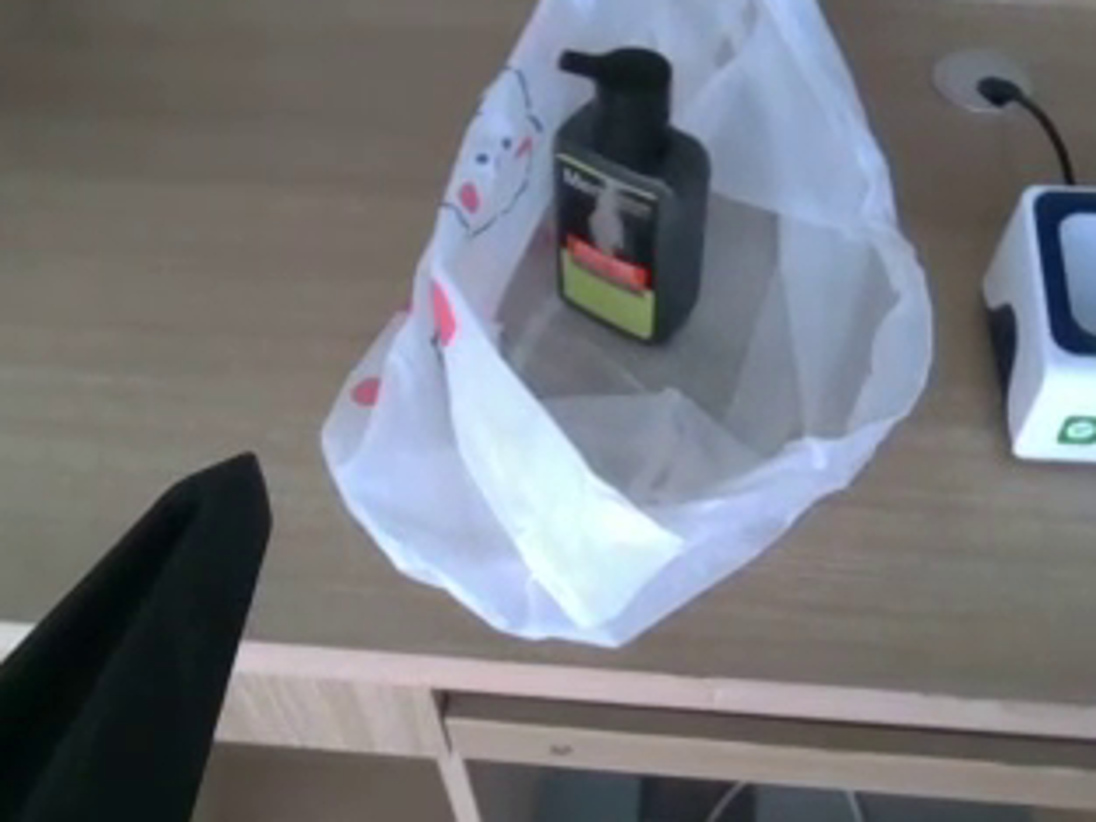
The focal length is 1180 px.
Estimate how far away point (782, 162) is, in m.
0.568
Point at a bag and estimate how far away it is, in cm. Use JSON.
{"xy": [576, 466], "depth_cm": 39.5}
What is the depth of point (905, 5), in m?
0.699
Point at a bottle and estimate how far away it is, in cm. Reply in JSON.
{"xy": [628, 162], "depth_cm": 46.9}
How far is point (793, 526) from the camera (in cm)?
49.2
